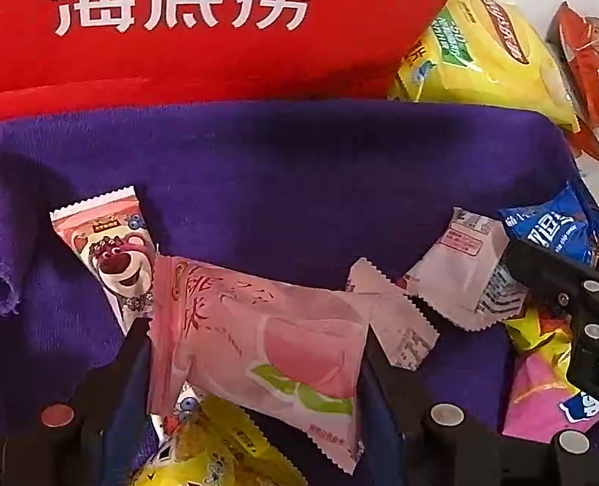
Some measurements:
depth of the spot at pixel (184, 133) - 18.5 centimeters
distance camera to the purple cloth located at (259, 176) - 20.7 centimeters
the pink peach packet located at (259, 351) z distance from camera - 10.2 centimeters
